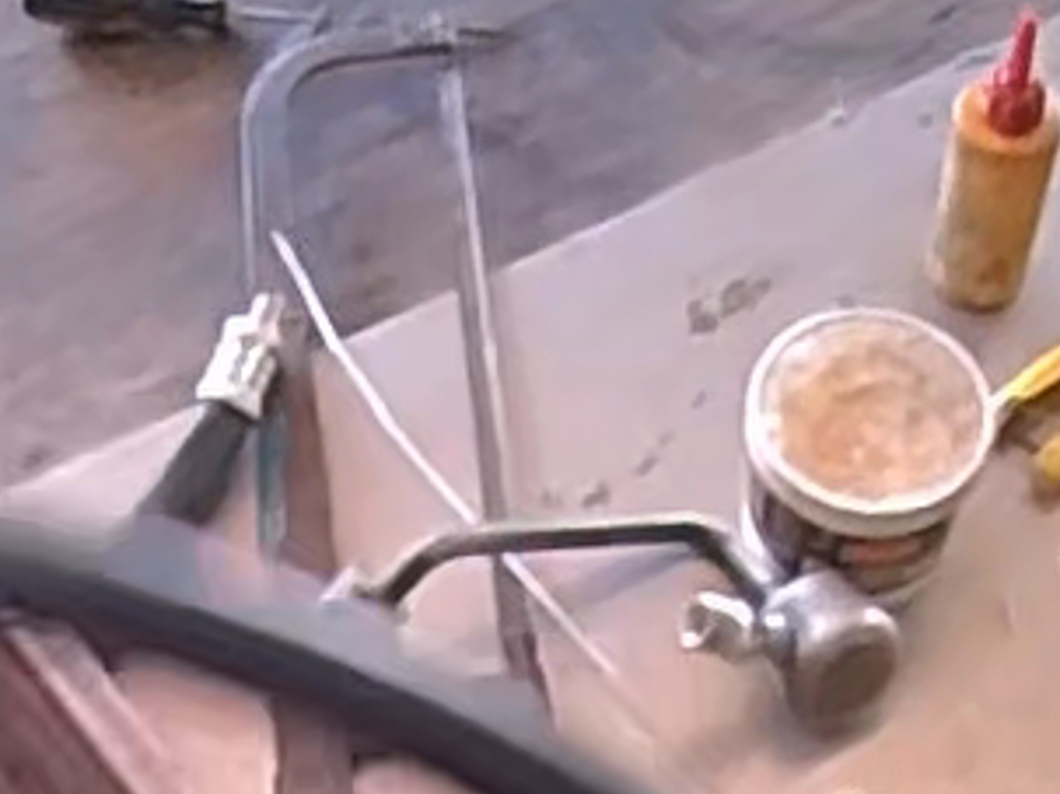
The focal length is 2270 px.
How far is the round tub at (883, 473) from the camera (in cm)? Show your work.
Endpoints: (878, 307), (879, 601)
Actual size ≈ 11.3 cm
Size in pixels = sqrt((879 - 878)^2 + (601 - 307)^2) = 294 px
Depth = focal length * actual size / size in pixels = 2270 * 11.3 / 294 = 87.2 cm
